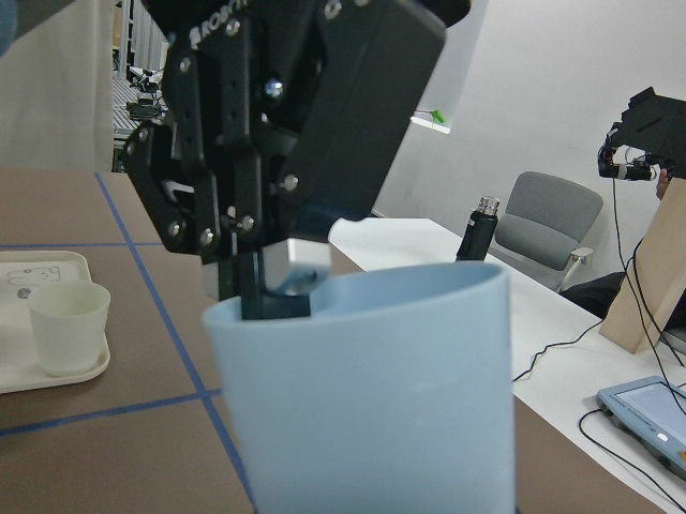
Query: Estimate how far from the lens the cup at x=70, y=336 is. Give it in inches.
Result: approx. 19.7 inches
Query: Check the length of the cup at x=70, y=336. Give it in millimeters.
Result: approx. 101 millimeters
